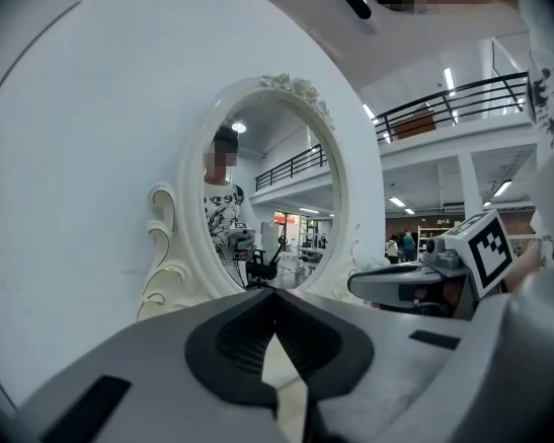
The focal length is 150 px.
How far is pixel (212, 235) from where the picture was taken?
28.4 centimetres
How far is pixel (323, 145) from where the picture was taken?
51.8 centimetres
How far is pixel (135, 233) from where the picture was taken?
22.2 centimetres
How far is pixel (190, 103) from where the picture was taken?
24.9 centimetres
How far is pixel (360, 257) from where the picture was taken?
57.5 centimetres
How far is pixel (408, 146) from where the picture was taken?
211.6 centimetres
